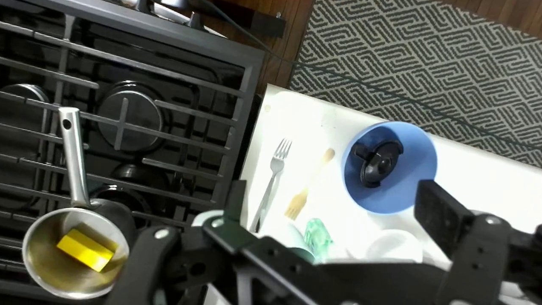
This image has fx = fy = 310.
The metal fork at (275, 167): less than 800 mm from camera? yes
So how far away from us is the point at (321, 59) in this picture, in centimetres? 151.6 cm
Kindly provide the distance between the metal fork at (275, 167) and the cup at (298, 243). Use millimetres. 149 mm
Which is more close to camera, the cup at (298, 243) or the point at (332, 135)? the cup at (298, 243)
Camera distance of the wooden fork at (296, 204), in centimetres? 61.2 cm
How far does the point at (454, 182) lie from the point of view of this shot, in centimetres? 65.0 cm
